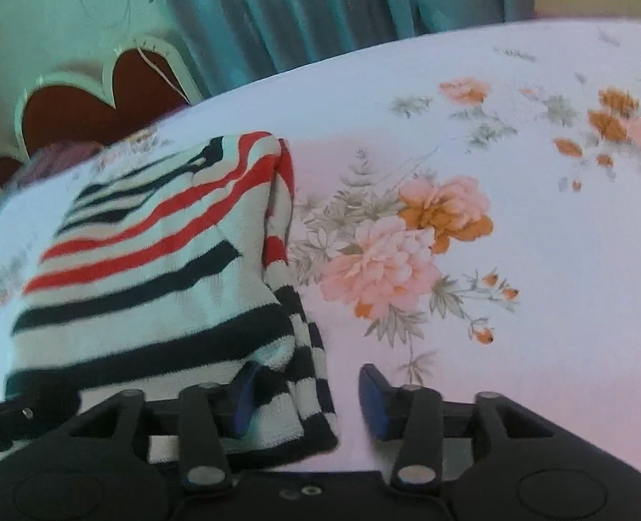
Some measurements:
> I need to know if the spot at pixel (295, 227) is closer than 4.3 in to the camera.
no
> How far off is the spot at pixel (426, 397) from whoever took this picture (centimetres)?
about 8.8 cm
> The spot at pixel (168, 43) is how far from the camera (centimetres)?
about 119.2 cm
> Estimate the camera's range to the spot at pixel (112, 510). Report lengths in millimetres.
about 39 mm
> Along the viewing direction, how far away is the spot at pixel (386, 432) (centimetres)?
about 9.1 cm
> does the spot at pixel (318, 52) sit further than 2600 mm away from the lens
no
